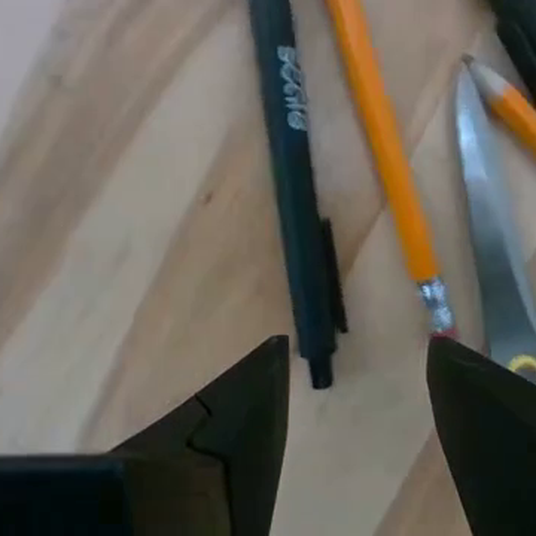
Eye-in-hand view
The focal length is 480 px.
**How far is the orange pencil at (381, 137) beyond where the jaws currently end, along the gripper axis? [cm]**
~3.4 centimeters

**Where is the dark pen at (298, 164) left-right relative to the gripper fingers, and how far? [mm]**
left 15 millimeters

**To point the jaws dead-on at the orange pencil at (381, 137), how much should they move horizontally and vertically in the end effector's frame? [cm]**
right 0.7 centimeters, up 4.5 centimeters

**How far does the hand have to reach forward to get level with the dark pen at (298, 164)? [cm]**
~2.8 centimeters

